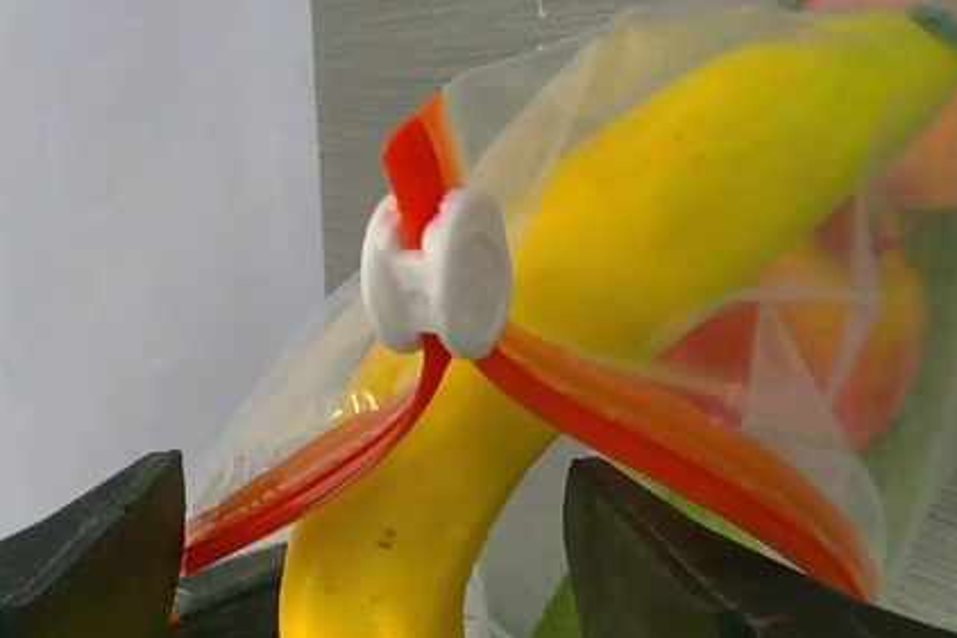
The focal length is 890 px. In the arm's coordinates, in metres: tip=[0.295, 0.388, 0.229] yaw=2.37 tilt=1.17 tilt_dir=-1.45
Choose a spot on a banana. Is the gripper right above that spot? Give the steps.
Banana: at (672, 210)
Spot straight below the gripper: (371, 475)
Gap right in the image ~ 0.020 m
Gap up in the image ~ 0.044 m
Image right, in the arm's axes = (cos(yaw), sin(yaw)) = (cos(2.37), sin(2.37)) = (-0.717, 0.697)
Image up, in the arm's axes = (-sin(yaw), cos(yaw)) = (-0.697, -0.717)
Move = gap right * image right + gap up * image up = 0.020 * (-0.717, 0.697) + 0.044 * (-0.697, -0.717) = (-0.045, -0.018) m
New position = tip + move = (0.295, 0.388) + (-0.045, -0.018) = (0.250, 0.370) m
Length of the move = sqrt((-0.045)**2 + (-0.018)**2) = 0.048 m
Lined up (within 0.02 m)? 0.048 >= 0.02, so no
